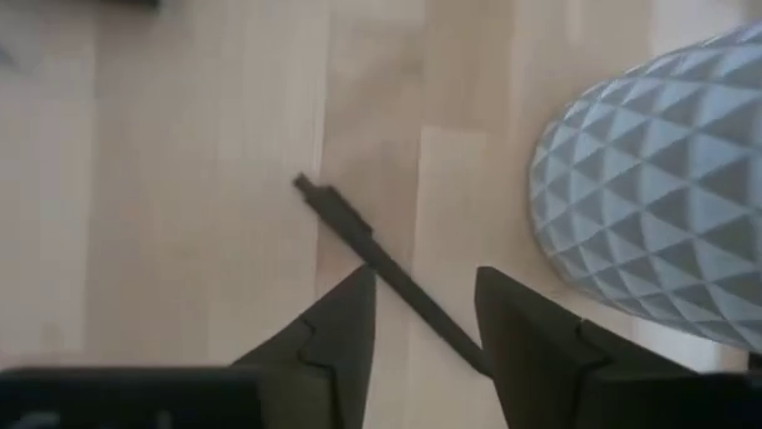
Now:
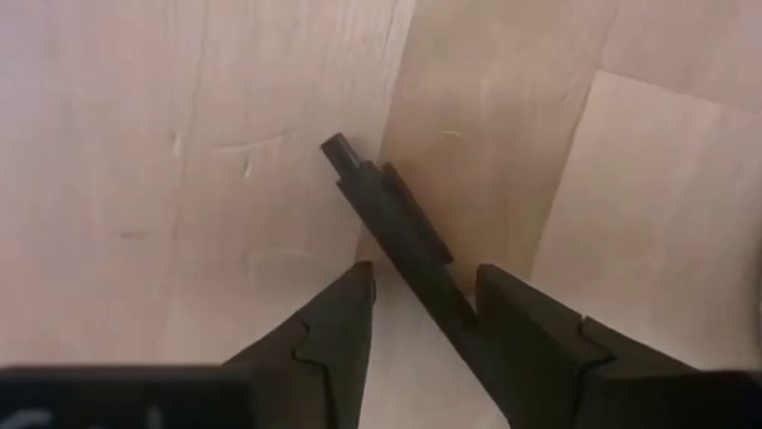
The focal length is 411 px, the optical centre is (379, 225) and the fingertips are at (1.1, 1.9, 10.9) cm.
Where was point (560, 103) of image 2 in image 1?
[406, 146]
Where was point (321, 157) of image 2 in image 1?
[293, 187]
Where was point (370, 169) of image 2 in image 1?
[321, 189]
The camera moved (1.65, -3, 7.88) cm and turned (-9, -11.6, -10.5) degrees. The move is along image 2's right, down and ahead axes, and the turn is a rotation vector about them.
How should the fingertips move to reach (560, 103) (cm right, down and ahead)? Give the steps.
Same point in image 1: (406, 146)
Lens distortion: small
With the camera's turn undone = (406, 146) rotated by (9, 11.6, 10.5) degrees = (516, 87)
Parallax in x = 516 - 560 = -44 px
Pixels from centre = 516 - 379 = 137 px
Depth = (focal length · move right - pixels from centre · move ahead) / parallax = (411 · 1.65 - 137 · 7.88) / (-44) = (678.15 - 1079.56) / (-44) = -401.41 / (-44) = 9.1 cm
Right of the camera = (x - centre x) · depth / focal length = (560 - 379) · 9.1 / 411 = 4.0 cm
Down from the camera = (y - centre y) · depth / focal length = (103 - 225) · 9.1 / 411 = -2.7 cm
Offset = (right, down, depth) - fingertips = (4.0, -2.7, 9.1) - (1.1, 1.9, 10.9) = (2.9, -4.6, -1.8) cm
Between the fingers? no
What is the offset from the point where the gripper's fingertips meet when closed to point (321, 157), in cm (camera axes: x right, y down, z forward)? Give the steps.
Same point in image 1: (293, 187)
Lens distortion: small
With the camera's turn undone = (293, 187) rotated by (9, 11.6, 10.5) degrees = (390, 114)
Parallax in x = 390 - 321 = 69 px
Pixels from centre = 390 - 379 = 11 px
Depth = (focal length · move right - pixels from centre · move ahead) / parallax = (411 · 1.65 - 11 · 7.88) / 69 = (678.15 - 86.68) / 69 = 591.47 / 69 = 8.6 cm
Right of the camera = (x - centre x) · depth / focal length = (321 - 379) · 8.6 / 411 = -1.2 cm
Down from the camera = (y - centre y) · depth / focal length = (157 - 225) · 8.6 / 411 = -1.4 cm
Offset = (right, down, depth) - fingertips = (-1.2, -1.4, 8.6) - (1.1, 1.9, 10.9) = (-2.3, -3.3, -2.3) cm
Between the fingers? no
